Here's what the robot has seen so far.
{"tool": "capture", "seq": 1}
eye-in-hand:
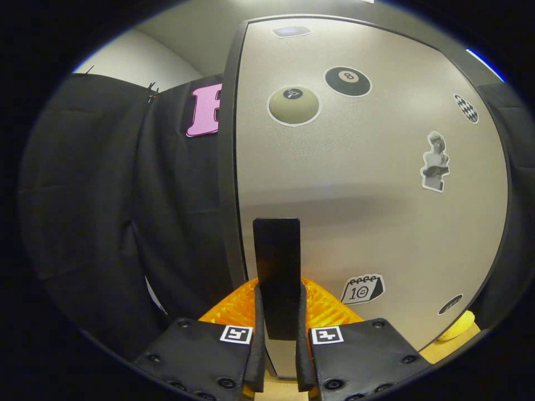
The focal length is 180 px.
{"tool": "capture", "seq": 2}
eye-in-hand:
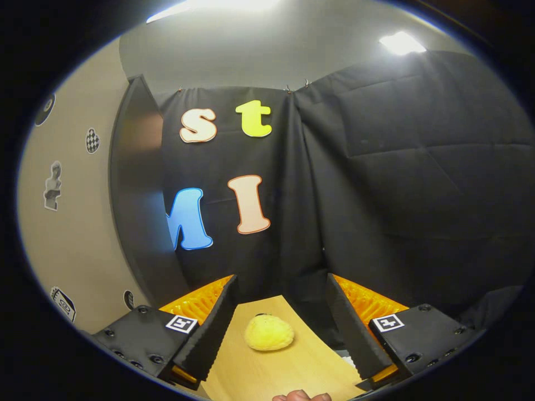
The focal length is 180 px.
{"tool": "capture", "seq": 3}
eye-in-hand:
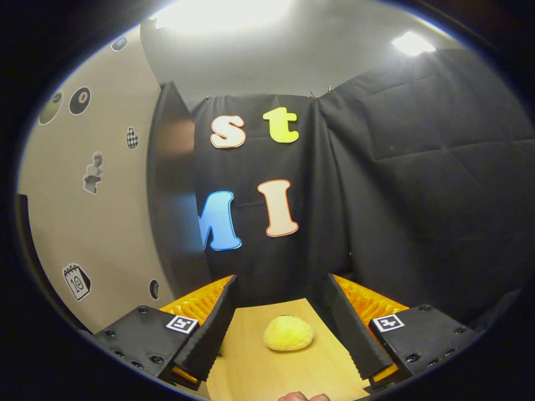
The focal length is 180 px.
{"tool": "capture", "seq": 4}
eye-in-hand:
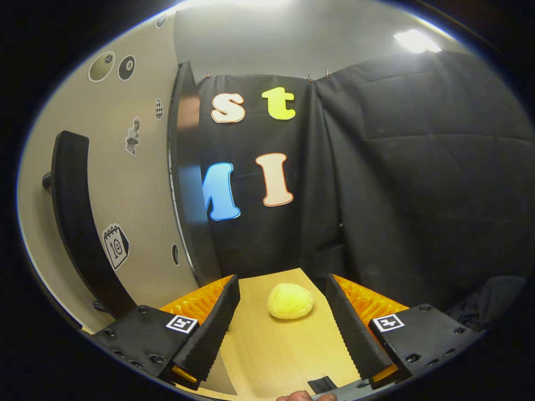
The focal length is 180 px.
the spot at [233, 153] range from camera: 876mm
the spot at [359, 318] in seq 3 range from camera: 70mm
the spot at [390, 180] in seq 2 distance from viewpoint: 540mm
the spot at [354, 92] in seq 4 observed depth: 711mm
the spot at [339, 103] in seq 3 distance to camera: 824mm
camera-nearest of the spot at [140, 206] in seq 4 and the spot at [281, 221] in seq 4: The spot at [140, 206] in seq 4
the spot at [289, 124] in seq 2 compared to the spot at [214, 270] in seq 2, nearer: The spot at [214, 270] in seq 2
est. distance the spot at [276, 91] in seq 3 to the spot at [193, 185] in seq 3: 937mm
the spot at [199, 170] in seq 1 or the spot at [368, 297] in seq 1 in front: The spot at [368, 297] in seq 1
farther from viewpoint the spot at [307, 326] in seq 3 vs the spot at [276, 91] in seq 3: The spot at [276, 91] in seq 3
